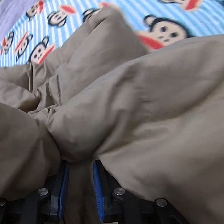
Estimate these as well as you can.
- Depth of pixel (x=21, y=25) from the viewer?
A. 11.8 in B. 7.0 in
- A
- Please compare pixel (x=79, y=19) and pixel (x=127, y=80) and say which is nearer to the camera.
A. pixel (x=127, y=80) B. pixel (x=79, y=19)
- A
- what is distance of pixel (x=126, y=131) to the camera
A. 6.6 in B. 3.8 in
- B
- Give me the depth of pixel (x=35, y=62).
A. 9.2 in B. 14.0 in C. 21.5 in D. 33.0 in
- A
- Find the real distance, not the image one, between pixel (x=127, y=80) and pixel (x=35, y=62).
A. 4.7 in B. 8.6 in
- B
- Is pixel (x=184, y=94) nearer the camera than pixel (x=41, y=50) is?
A. No B. Yes
- B
